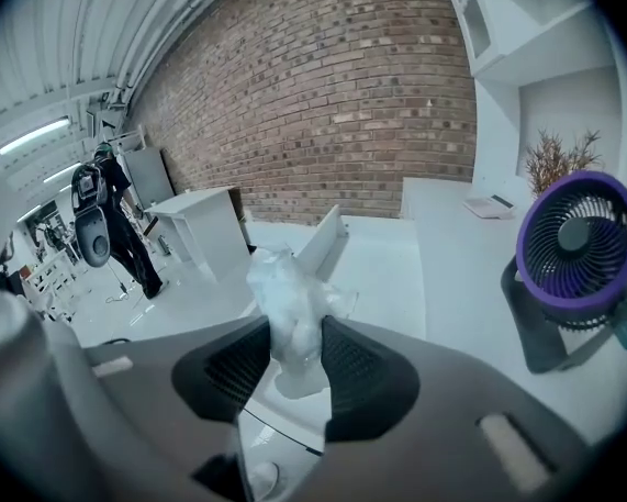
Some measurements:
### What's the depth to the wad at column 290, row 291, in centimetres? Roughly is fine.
The depth is 10 cm.

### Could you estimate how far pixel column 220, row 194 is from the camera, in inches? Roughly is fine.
The depth is 50 in.

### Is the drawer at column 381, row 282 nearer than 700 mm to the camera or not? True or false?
true

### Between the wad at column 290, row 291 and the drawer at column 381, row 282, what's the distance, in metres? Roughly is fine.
I'd say 0.36 m.

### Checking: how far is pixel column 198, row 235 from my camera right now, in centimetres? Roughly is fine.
Pixel column 198, row 235 sits about 114 cm away.

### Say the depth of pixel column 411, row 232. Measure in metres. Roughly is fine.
Depth: 0.49 m.

